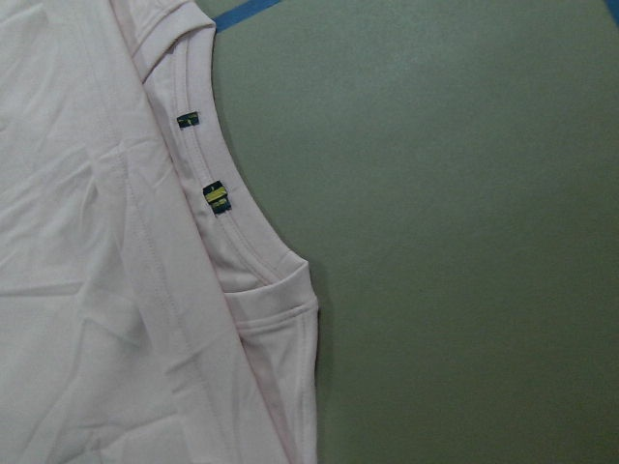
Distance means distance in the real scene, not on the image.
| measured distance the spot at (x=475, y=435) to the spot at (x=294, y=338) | 10 centimetres |
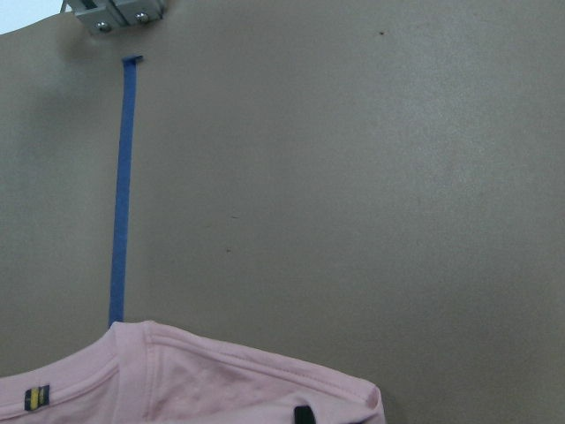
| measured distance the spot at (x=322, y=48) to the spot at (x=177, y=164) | 13 centimetres |
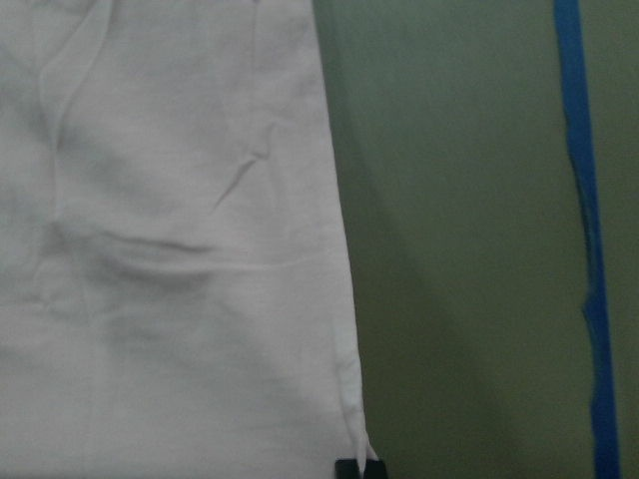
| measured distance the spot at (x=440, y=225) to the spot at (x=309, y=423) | 10 centimetres |
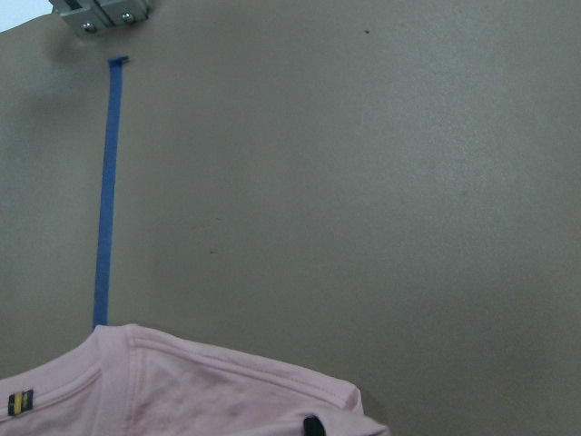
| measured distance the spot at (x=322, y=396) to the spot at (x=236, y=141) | 16 centimetres |
